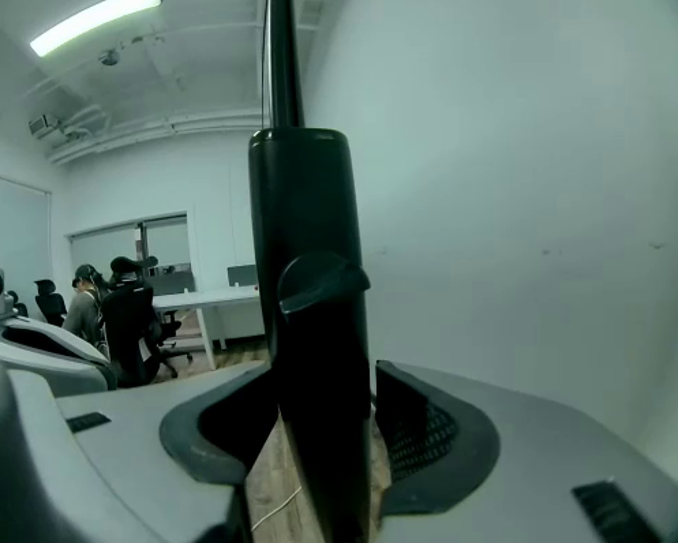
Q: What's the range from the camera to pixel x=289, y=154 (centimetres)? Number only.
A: 7.1
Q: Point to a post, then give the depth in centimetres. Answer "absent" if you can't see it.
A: x=313, y=318, 7.4 centimeters
